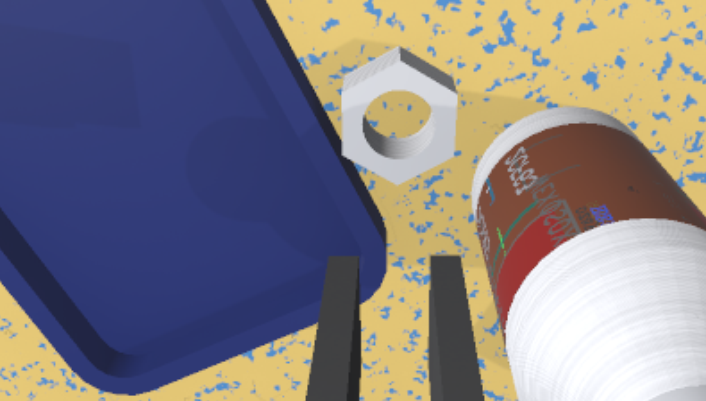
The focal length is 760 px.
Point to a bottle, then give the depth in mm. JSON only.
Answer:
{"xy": [637, 335], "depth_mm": 141}

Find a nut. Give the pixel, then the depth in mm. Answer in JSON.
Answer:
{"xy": [408, 149], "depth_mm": 224}

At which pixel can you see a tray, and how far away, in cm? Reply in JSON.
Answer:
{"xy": [122, 135], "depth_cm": 23.4}

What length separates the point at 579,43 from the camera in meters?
0.22

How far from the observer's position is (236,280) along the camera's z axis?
0.834 ft

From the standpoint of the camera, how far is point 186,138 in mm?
233

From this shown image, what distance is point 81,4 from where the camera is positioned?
217 millimetres

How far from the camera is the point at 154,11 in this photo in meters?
0.22

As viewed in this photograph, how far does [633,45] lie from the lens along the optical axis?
21.9 centimetres
